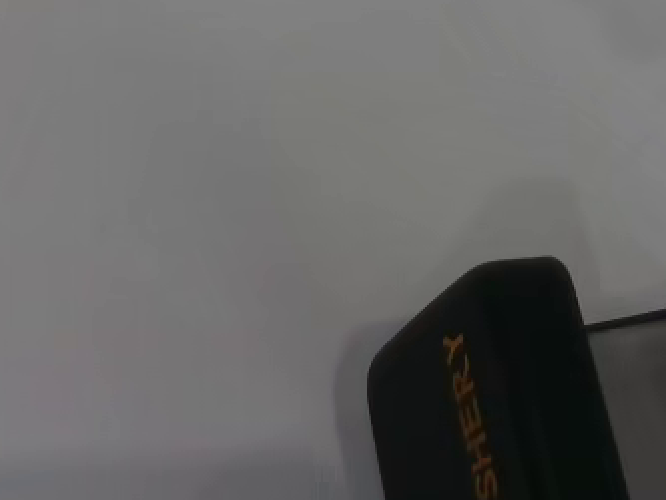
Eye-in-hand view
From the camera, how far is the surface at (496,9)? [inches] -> Roughly 14.0 inches
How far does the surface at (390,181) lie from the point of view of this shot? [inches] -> Roughly 13.7 inches
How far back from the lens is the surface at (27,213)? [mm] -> Roughly 361 millimeters
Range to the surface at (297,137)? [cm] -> Roughly 35.5 centimeters
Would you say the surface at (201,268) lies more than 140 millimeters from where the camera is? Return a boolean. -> True
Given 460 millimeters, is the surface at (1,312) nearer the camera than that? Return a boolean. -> True
